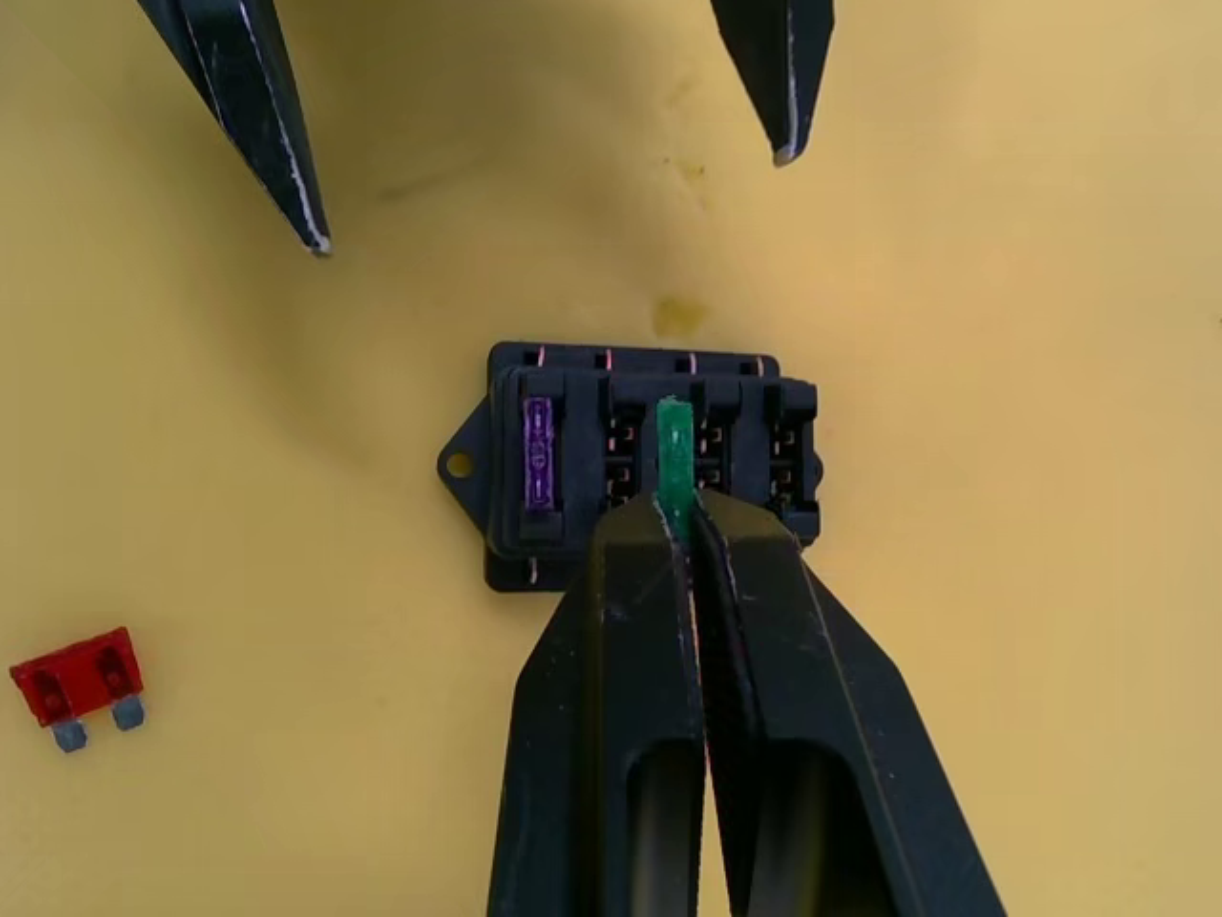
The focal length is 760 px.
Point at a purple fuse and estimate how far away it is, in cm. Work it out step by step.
Location: (537, 453)
Endpoints: (539, 396), (539, 511)
Apparent span = 511 - 396 = 115 px
Physical span ≈ 2.1 cm
Depth = focal length · physical span / apparent span = 760 · 2.1 / 115 = 13.9 cm
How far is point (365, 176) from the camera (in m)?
0.149
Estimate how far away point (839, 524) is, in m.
0.169
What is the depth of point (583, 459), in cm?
14.2
